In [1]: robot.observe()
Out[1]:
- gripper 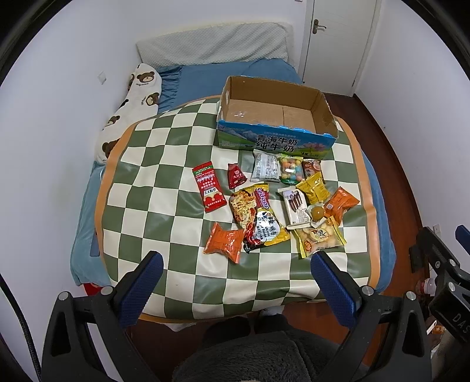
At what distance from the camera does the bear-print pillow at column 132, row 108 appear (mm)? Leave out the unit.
1153
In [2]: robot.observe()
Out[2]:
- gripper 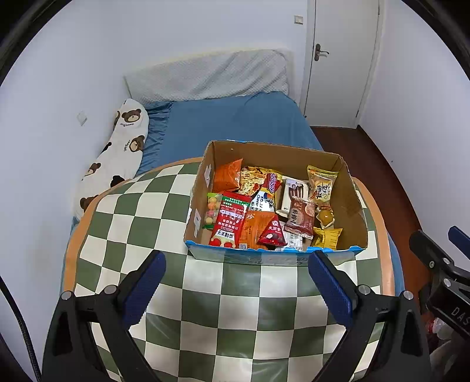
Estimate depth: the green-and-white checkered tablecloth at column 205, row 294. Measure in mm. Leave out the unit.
322
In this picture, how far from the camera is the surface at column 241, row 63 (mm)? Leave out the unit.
1233
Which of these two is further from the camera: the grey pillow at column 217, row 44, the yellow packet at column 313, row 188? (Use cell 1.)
grey pillow
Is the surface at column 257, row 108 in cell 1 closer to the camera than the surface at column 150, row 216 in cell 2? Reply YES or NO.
NO
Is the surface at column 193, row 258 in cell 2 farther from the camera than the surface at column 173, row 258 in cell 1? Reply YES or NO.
NO
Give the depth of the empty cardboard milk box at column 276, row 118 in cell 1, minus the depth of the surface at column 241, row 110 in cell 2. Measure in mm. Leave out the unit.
-638
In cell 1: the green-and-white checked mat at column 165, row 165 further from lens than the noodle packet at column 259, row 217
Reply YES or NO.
YES
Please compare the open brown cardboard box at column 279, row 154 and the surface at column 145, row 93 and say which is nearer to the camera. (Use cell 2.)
open brown cardboard box at column 279, row 154
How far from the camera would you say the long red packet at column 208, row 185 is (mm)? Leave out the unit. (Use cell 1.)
519
